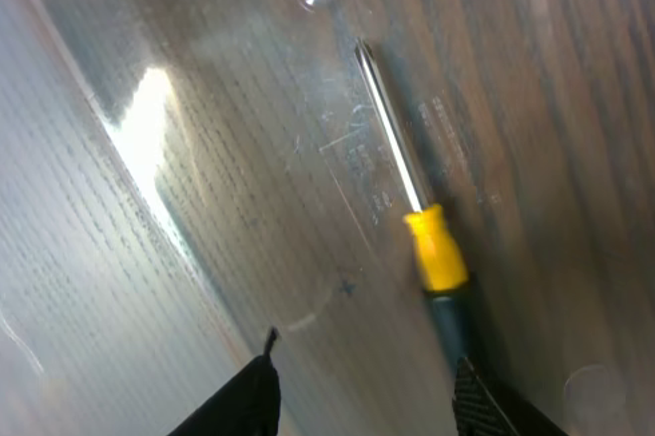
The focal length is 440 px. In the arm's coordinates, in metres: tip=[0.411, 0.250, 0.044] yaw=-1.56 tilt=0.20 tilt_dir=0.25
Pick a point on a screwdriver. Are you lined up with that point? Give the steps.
Screwdriver: at (441, 266)
Spot straight below the gripper: (373, 297)
Offset right in the image ~ 0.022 m
Offset up in the image ~ 0.014 m
Image right, in the arm's axes = (cos(yaw), sin(yaw)) = (cos(-1.56), sin(-1.56)) = (0.011, -1.000)
Image up, in the arm's axes = (-sin(yaw), cos(yaw)) = (1.000, 0.011)
Move = offset right * image right + offset up * image up = 0.022 * (0.011, -1.000) + 0.014 * (1.000, 0.011) = (0.014, -0.022) m
Target = tip + move = (0.411, 0.250) + (0.014, -0.022) = (0.425, 0.228) m
Distance to move = sqrt(0.014**2 + (-0.022)**2) = 0.026 m
Lined up (within 0.02 m)? 0.026 >= 0.02, so no
